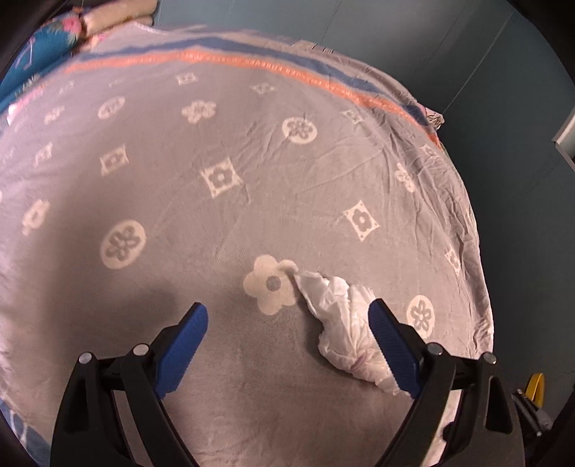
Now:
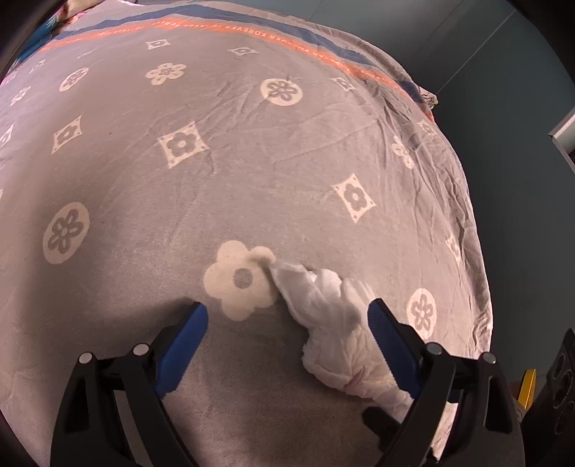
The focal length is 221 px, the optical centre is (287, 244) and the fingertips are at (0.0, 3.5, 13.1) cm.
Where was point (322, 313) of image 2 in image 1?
[333, 308]
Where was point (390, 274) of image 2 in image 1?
[390, 283]
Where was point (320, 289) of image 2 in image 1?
[332, 290]
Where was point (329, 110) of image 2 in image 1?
[339, 146]
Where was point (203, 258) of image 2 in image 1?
[243, 267]
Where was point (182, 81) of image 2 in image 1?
[215, 120]
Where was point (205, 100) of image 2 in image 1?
[236, 139]
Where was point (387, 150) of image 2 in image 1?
[391, 177]
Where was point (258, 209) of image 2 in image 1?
[284, 231]
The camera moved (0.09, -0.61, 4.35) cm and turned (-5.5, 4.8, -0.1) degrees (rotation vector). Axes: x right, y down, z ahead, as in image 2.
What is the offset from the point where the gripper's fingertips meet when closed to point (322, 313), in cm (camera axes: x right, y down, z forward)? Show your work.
Match in image 1: (333, 308)
Lens distortion: small
With the camera's turn undone = (333, 308) rotated by (5.5, -4.8, 0.1) degrees = (313, 285)
Shift in y = 285 - 313 = -28 px
Pixels from centre = 285 - 244 = 41 px
Depth = (focal length * move down - pixels from centre * move ahead) / shift = (221 * (-0.61) - 41 * 4.35) / (-28) = (-134.81 - 178.35) / (-28) = -313.16 / (-28) = 11.2 cm
Right of the camera ~ 1.9 cm
Down from the camera ~ 3.7 cm
Offset = (right, down, depth) - fingertips = (1.9, 3.7, 11.2) - (0.0, 3.5, 13.1) = (1.9, 0.2, -1.9) cm
If I closed now, would that point be between the fingertips? yes
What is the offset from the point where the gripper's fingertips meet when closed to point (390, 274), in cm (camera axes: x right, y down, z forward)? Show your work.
Match in image 1: (390, 283)
Lens distortion: too large to triangulate
Depth by eye ~ 16.7 cm
Right of the camera ~ 8.4 cm
Down from the camera ~ 2.5 cm
Offset = (right, down, depth) - fingertips = (8.4, 2.5, 16.7) - (0.0, 3.5, 13.1) = (8.4, -1.0, 3.6) cm
If I closed now, would that point be between the fingertips? no
